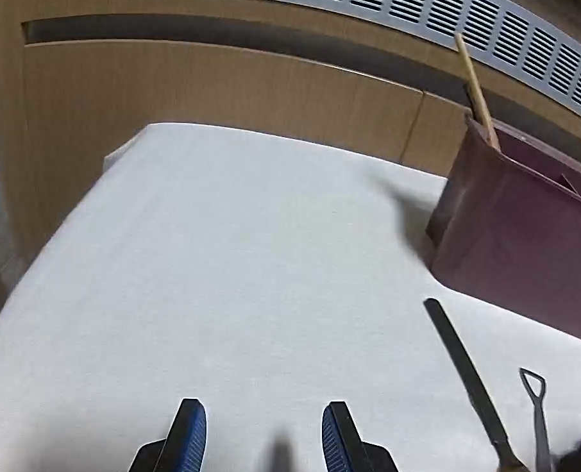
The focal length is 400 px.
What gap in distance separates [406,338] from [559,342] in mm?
146

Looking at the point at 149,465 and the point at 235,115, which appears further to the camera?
the point at 235,115

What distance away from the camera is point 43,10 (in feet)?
1.05

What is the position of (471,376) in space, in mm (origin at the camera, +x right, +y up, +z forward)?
(106, -76, 200)

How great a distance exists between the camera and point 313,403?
16.9 centimetres

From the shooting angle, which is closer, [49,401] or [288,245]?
[49,401]

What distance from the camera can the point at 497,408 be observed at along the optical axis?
7.30 inches

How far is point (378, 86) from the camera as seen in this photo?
37.5 centimetres

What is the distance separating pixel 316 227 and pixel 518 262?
0.478 ft

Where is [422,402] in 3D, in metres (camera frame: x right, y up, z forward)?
(0.069, -0.082, 0.180)

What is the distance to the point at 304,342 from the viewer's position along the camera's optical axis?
0.20 meters

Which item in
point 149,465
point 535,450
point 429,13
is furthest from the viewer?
point 429,13

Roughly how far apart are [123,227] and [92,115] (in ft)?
0.77

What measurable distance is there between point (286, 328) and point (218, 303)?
1.52 inches

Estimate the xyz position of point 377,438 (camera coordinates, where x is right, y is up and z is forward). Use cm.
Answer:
(4.1, -9.0, 15.9)

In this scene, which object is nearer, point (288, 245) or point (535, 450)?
point (535, 450)

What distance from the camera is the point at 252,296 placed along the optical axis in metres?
0.22

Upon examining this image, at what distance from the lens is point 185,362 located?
0.565 ft

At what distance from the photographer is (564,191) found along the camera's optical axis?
0.658 feet

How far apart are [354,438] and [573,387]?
22.5 centimetres

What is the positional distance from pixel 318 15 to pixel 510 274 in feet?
0.92

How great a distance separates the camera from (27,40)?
34.3 cm

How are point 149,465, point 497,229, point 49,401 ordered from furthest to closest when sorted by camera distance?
point 497,229, point 49,401, point 149,465
